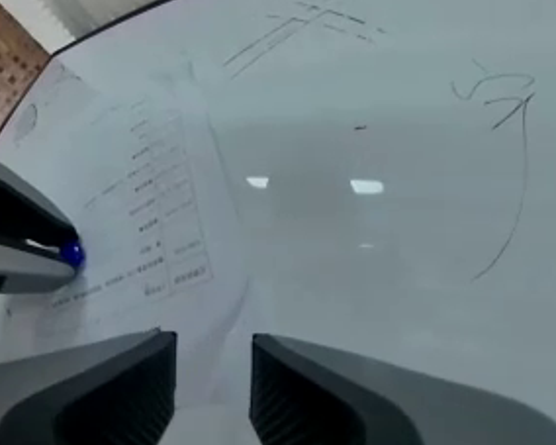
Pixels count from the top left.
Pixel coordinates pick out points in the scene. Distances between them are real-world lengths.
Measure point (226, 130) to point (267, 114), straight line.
Between point (226, 130) and point (267, 114), the distance is 29 millimetres.
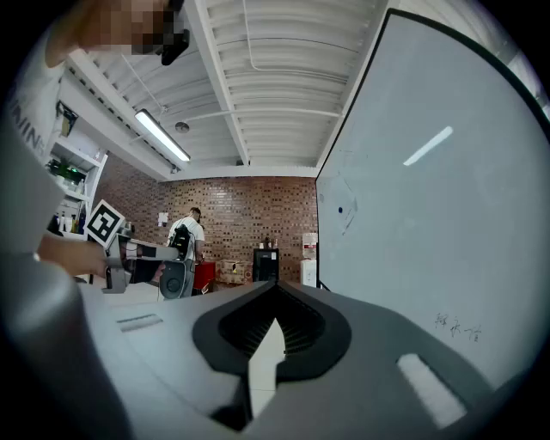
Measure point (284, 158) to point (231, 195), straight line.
Between point (284, 158) and point (231, 195), the distance is 1244 millimetres.
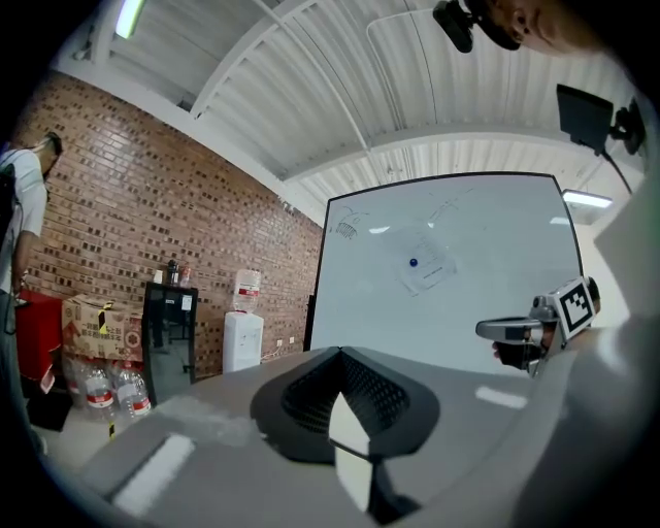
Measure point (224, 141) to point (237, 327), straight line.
Between point (224, 141) and point (237, 327), the distance is 1874 millimetres.
